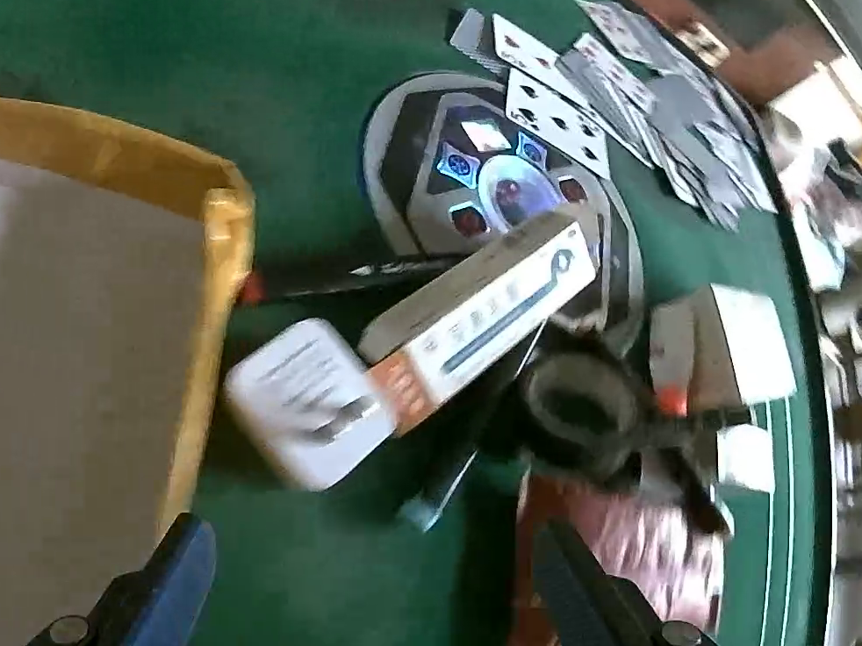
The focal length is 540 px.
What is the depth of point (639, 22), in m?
0.442
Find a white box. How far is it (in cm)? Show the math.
Pixel: (305, 396)
Edges: (263, 345), (356, 467)
Apparent size = √((356 − 263)² + (467 − 345)²) = 153 px
Actual size ≈ 5.0 cm
Distance = focal length × actual size / apparent size = 540 × 5.0 / 153 = 17.6 cm
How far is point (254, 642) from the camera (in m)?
0.179
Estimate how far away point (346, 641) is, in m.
0.192
